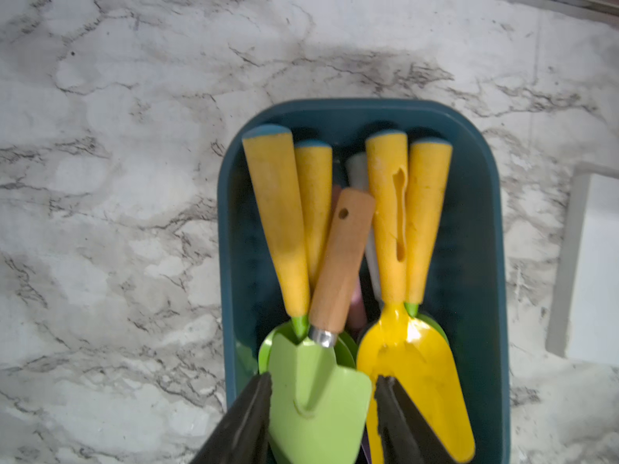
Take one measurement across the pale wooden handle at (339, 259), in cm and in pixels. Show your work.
Real size ≈ 2.2 cm
Edge pixels: (324, 256), (360, 265)
Size in pixels = √((360 − 324)² + (265 − 256)²) = 37 px
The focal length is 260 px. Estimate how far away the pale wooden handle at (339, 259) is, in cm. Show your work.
Distance = focal length × real size ÷ size in pixels = 260 × 2.2 ÷ 37 = 15.5 cm
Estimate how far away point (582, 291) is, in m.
0.223
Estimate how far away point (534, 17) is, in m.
0.235
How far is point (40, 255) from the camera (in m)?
0.189
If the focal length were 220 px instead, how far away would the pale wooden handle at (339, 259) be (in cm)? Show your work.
Distance = focal length × real size ÷ size in pixels = 220 × 2.2 ÷ 37 = 13.1 cm
